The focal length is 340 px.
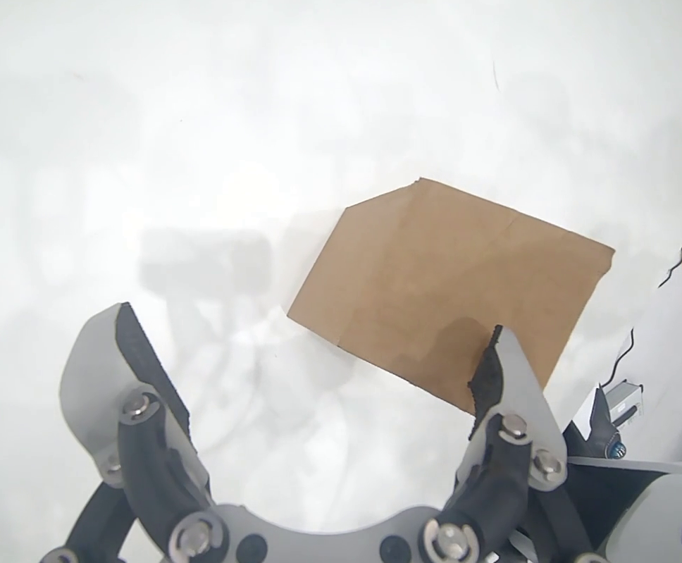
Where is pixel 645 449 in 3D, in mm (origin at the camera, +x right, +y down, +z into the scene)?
(1397, 756, 1439)

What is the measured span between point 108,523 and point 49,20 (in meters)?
0.224

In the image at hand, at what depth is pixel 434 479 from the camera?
10.40 inches

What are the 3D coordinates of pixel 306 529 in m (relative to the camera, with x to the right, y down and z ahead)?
(-0.025, 0.177, 0.221)

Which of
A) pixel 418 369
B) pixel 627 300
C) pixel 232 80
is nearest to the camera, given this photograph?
pixel 418 369

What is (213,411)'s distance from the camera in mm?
194

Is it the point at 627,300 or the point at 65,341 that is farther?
the point at 627,300

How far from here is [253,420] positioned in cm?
20.4

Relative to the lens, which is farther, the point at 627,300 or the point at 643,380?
the point at 643,380

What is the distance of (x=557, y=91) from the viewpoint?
0.291m

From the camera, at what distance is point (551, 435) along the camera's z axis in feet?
0.267

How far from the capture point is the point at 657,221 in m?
0.363

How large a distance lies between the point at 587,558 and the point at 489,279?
0.088 metres

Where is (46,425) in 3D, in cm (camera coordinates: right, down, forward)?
(-15.7, 7.6, 16.0)

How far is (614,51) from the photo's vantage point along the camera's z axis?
0.318 metres

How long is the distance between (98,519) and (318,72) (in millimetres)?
234

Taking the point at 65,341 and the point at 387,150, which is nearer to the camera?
the point at 65,341

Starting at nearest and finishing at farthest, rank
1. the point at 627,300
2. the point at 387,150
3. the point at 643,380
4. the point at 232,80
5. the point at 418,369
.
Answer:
1. the point at 418,369
2. the point at 232,80
3. the point at 387,150
4. the point at 627,300
5. the point at 643,380

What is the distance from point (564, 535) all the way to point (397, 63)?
25.8 centimetres

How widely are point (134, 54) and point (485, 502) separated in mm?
237

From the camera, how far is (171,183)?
182 mm

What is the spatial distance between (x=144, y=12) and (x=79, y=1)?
3.1 centimetres

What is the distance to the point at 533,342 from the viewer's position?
12.4cm
